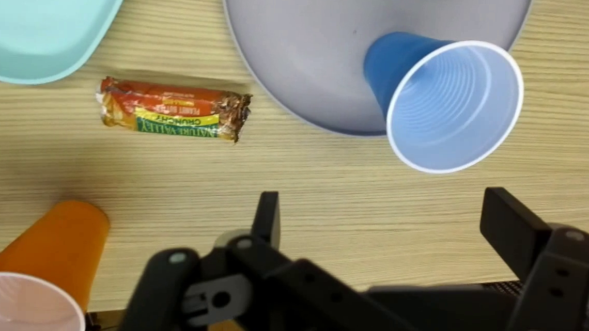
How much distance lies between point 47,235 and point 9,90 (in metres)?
0.12

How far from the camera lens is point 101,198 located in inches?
14.71

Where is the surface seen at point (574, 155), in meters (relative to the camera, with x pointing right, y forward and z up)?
(0.315, 0.414, 0.012)

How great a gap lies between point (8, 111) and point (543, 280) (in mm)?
389

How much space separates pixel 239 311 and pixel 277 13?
0.26m

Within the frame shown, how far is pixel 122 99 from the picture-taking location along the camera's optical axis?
309 mm

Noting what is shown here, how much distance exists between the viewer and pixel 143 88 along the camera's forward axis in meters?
0.31

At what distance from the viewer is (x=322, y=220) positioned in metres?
0.42

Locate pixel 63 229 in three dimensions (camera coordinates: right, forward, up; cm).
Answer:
(-18.9, 31.8, -5.2)

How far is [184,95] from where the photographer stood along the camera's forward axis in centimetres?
31.3

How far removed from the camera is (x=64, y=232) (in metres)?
0.32

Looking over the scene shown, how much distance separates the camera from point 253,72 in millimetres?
325

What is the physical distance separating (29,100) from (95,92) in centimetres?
5.3

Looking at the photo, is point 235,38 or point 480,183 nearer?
point 235,38

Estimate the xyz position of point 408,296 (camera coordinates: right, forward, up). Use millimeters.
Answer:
(28, 93, -32)

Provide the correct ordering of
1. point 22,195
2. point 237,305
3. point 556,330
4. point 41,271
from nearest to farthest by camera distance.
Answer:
1. point 556,330
2. point 237,305
3. point 41,271
4. point 22,195

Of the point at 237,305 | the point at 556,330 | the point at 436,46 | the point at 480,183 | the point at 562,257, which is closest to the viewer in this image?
the point at 556,330

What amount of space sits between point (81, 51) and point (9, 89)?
81 mm

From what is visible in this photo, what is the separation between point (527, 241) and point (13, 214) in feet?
1.39

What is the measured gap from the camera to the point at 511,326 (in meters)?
0.07

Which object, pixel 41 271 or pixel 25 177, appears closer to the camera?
pixel 41 271

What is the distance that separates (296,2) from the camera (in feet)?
1.01

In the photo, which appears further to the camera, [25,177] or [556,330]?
[25,177]
